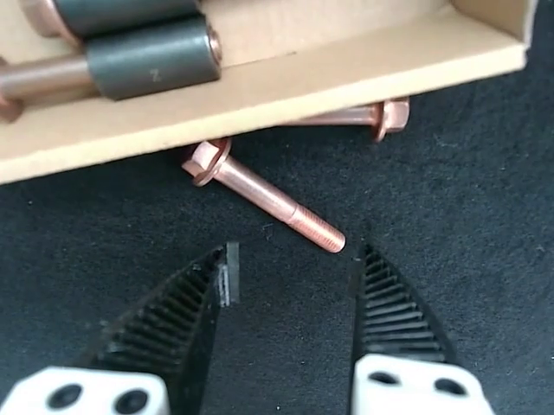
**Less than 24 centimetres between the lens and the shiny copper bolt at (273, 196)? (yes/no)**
Yes

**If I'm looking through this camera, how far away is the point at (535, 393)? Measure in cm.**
About 18.5 centimetres.

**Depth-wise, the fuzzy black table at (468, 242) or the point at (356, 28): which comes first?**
The nearer one is the point at (356, 28).

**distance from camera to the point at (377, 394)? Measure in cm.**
Its depth is about 7.3 centimetres.

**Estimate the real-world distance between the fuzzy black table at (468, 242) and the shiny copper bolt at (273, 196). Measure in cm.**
roughly 7.6 centimetres

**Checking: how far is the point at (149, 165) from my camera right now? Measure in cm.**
I'd estimate 14.1 centimetres.

